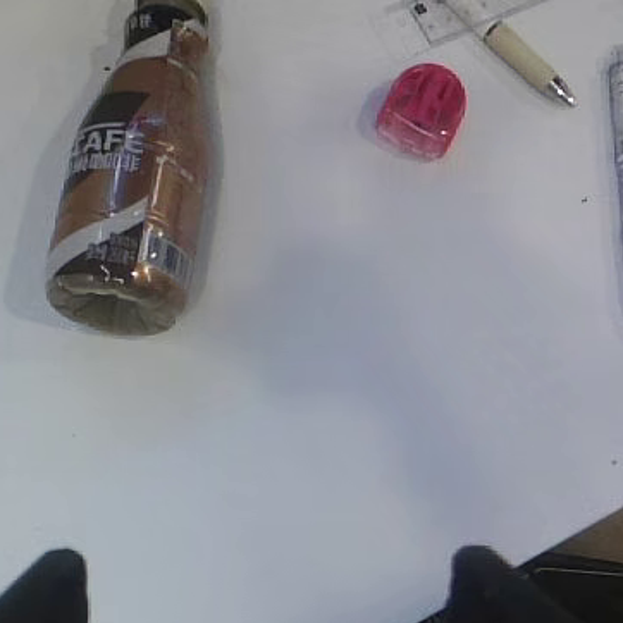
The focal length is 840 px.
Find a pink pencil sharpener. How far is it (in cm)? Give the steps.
Position in the image: (420, 112)
Edge pixels: (403, 152), (445, 67)
Size in pixels = sqrt((445 - 403)**2 + (152 - 67)**2) = 95 px
Real size ~ 4.2 cm
Depth = focal length * real size / size in pixels = 840 * 4.2 / 95 = 37.1 cm
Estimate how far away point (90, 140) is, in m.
0.339
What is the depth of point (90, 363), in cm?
37.2
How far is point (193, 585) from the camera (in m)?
0.351
